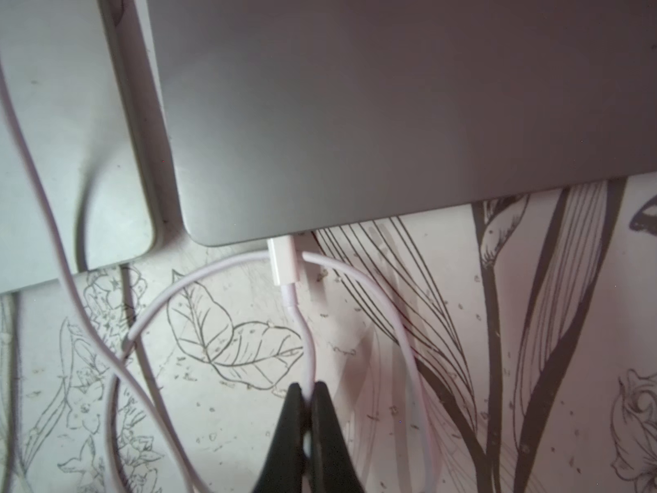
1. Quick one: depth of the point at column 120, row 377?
around 11.6 centimetres
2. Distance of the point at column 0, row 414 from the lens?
around 11.3 centimetres
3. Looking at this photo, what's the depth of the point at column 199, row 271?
around 11.5 centimetres
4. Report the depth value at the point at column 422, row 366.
around 12.8 centimetres
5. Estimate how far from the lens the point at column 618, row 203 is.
around 13.1 centimetres
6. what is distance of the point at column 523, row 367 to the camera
around 13.2 centimetres
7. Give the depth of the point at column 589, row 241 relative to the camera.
around 13.1 centimetres
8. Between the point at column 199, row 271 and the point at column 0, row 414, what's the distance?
around 10.9 centimetres
